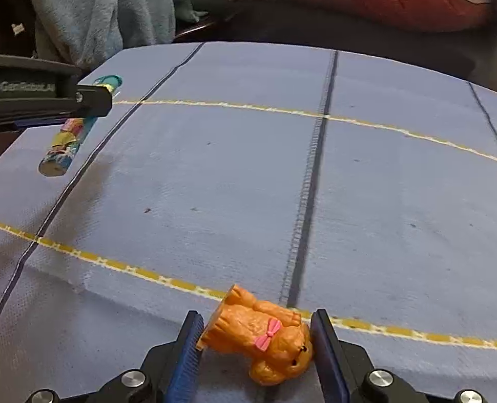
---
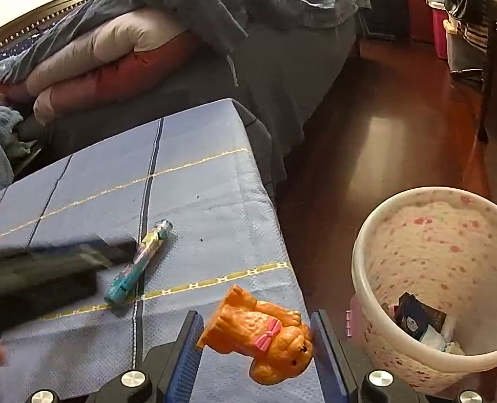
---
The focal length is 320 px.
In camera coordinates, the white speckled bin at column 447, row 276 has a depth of 396 millimetres.
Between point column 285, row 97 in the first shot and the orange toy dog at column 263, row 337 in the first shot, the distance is 209 millimetres.
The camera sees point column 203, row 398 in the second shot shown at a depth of 148 millimetres.
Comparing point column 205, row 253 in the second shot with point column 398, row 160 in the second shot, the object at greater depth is point column 398, row 160 in the second shot.
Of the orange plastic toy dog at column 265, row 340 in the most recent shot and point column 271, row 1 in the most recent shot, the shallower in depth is the orange plastic toy dog at column 265, row 340 in the most recent shot.
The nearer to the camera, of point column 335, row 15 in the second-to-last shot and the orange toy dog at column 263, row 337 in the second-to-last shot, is the orange toy dog at column 263, row 337 in the second-to-last shot.
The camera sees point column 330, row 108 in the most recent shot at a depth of 1421 millimetres.
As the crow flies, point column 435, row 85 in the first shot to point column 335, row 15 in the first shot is 281 millimetres.
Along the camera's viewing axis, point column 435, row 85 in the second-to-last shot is 276 millimetres out.
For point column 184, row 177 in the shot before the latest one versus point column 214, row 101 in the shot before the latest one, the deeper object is point column 214, row 101 in the shot before the latest one.
